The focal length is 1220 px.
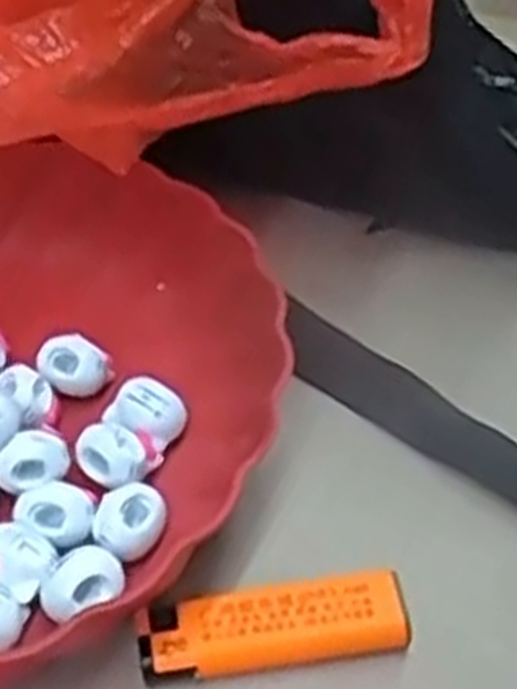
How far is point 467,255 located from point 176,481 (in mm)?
176

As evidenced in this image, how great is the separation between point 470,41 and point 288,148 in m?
0.093

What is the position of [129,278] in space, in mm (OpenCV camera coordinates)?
(-51, -26, 474)

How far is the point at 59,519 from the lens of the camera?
0.390 metres

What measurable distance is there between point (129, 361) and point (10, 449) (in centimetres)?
7.4

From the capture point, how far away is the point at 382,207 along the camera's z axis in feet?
1.758

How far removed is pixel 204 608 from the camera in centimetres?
37.0

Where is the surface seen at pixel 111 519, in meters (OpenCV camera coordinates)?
(-0.047, 0.055, 0.386)

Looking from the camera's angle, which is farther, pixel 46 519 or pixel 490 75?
pixel 490 75

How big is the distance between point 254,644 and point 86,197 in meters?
0.201

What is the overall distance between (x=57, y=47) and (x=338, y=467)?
6.90 inches

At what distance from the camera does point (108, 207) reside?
48.0 cm

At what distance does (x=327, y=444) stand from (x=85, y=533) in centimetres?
10.1

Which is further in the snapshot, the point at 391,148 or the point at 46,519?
the point at 391,148

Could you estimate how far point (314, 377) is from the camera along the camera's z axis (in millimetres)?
462

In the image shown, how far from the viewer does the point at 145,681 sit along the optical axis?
0.362 meters

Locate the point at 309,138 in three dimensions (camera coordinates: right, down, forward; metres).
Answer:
(0.022, -0.089, 0.530)

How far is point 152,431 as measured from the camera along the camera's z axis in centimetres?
42.0

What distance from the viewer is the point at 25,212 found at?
0.493m

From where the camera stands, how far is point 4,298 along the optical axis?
492 millimetres
